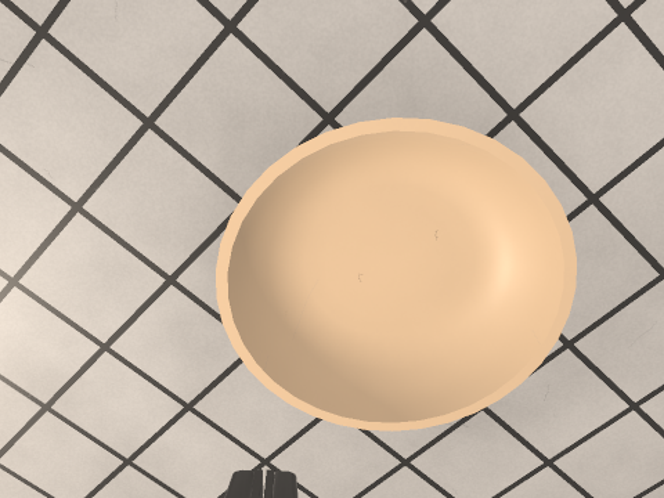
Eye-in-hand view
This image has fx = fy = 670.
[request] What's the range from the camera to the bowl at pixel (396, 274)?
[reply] 0.184 m.
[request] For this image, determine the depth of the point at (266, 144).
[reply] About 0.172 m.
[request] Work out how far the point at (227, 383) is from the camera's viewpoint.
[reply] It's roughly 0.206 m from the lens.
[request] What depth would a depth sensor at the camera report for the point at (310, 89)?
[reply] It's roughly 0.166 m from the lens.
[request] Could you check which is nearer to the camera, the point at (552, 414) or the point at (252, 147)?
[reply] The closer one is the point at (252, 147).
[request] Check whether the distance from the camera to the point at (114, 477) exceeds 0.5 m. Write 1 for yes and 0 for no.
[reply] 0
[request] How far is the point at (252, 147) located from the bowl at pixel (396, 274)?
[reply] ~0.052 m
